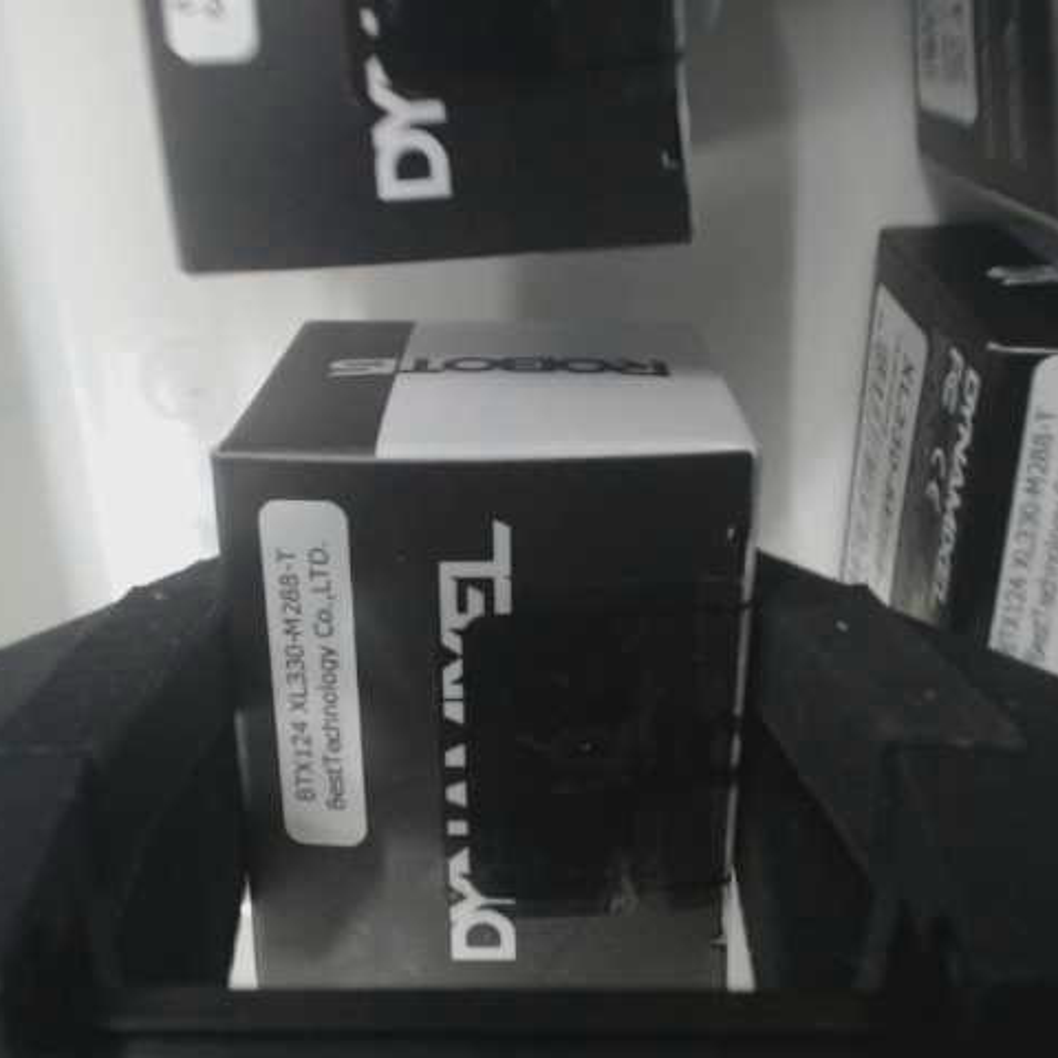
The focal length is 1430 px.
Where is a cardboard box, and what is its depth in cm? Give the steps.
Location: (305, 159)
Endpoints: (163, 136), (683, 119)
Apparent span = √((683 − 163)² + (136 − 119)²) = 520 px
True span ≈ 4.5 cm
Depth = focal length × true span ÷ apparent span = 1430 × 4.5 ÷ 520 = 12.4 cm
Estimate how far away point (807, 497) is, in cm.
19.1
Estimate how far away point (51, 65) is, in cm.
17.6
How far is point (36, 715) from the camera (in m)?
0.10
